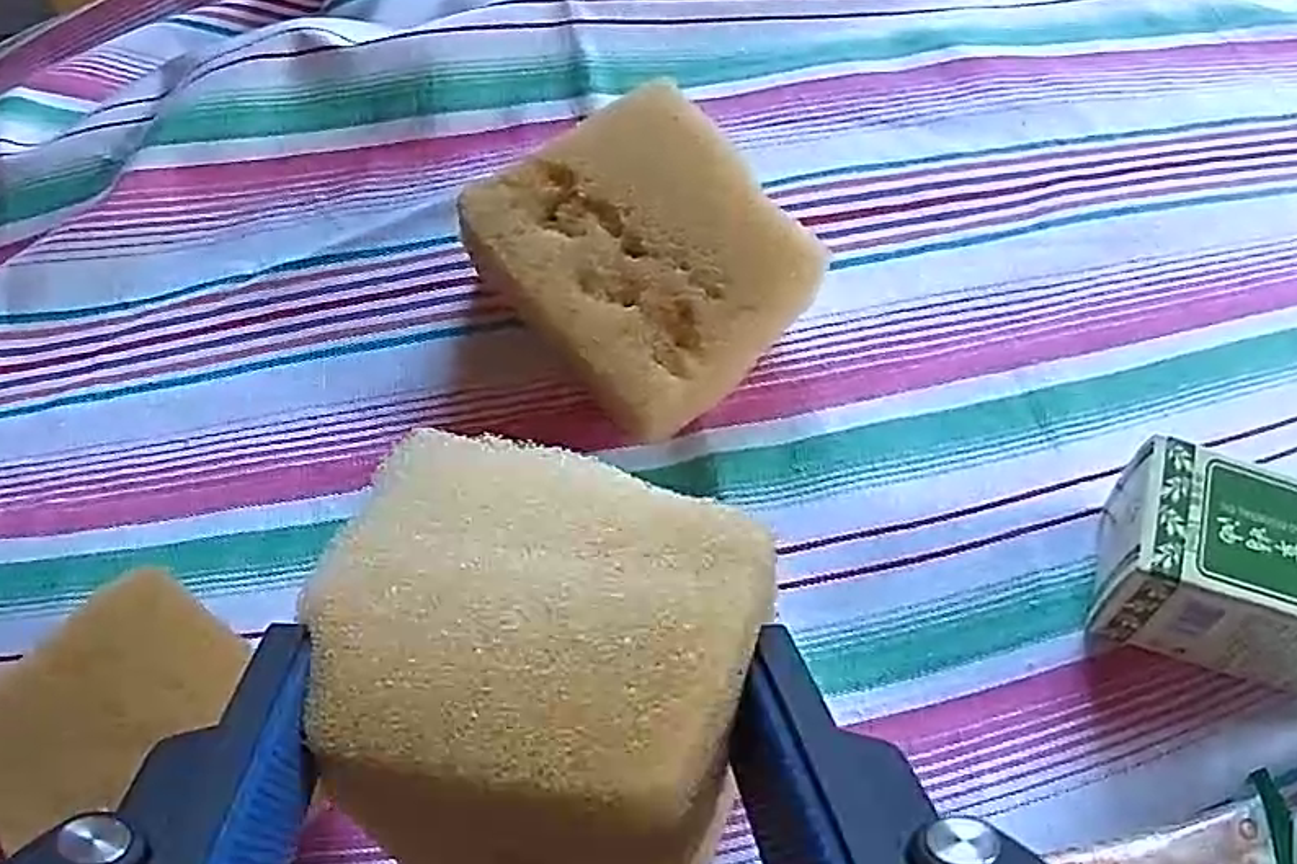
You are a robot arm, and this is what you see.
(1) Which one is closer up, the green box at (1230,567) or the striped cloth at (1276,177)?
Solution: The green box
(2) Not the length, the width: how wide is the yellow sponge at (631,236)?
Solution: 6.9 cm
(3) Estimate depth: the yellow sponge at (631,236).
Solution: 21.3 cm
